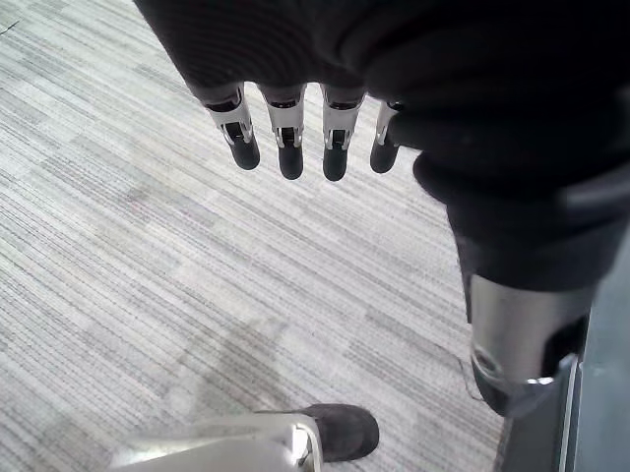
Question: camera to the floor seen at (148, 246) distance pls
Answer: Roughly 0.550 metres

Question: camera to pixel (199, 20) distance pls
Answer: Roughly 0.068 metres

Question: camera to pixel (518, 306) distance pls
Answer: Roughly 0.076 metres

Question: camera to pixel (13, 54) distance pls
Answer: Roughly 0.775 metres

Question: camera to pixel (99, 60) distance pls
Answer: Roughly 0.799 metres

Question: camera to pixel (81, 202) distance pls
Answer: Roughly 0.581 metres

